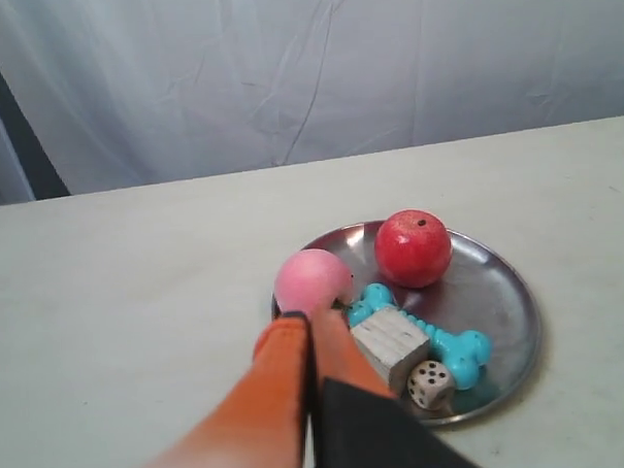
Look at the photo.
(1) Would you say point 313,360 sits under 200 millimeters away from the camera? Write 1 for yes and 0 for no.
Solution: 1
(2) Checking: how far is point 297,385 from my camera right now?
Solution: 85 millimeters.
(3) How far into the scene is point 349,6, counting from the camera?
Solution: 765 millimeters.
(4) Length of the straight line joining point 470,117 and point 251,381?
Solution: 919 millimeters.
